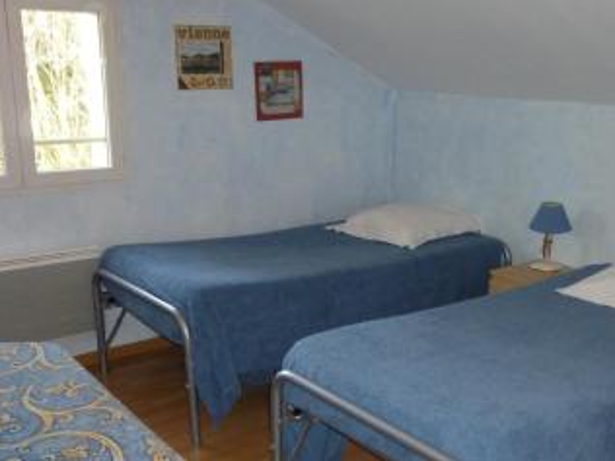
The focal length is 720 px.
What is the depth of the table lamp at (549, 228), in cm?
364.6
